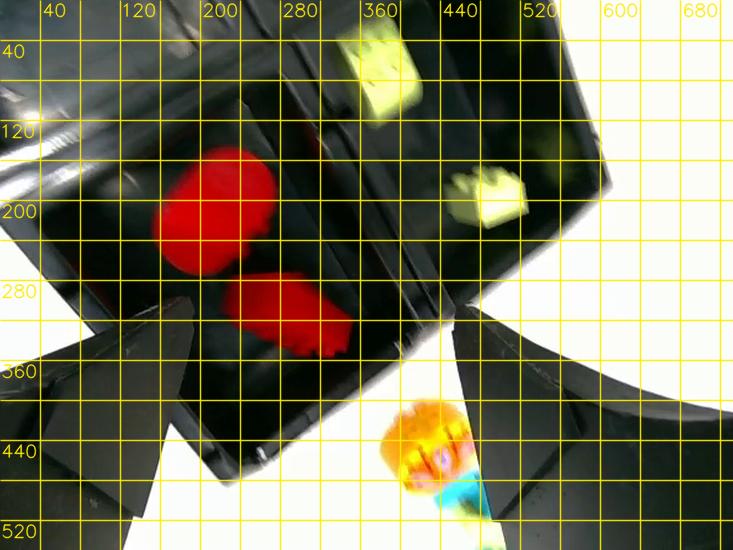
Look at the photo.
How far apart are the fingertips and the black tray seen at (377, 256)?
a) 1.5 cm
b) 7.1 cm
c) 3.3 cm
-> b) 7.1 cm
